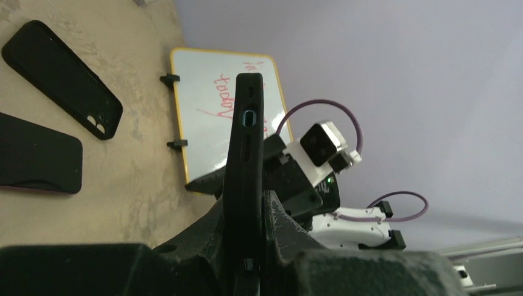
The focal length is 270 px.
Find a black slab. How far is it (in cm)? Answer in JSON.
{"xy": [37, 164], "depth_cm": 26.7}
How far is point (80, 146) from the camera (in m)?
0.322
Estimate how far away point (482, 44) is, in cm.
70.3
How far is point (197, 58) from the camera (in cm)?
63.5
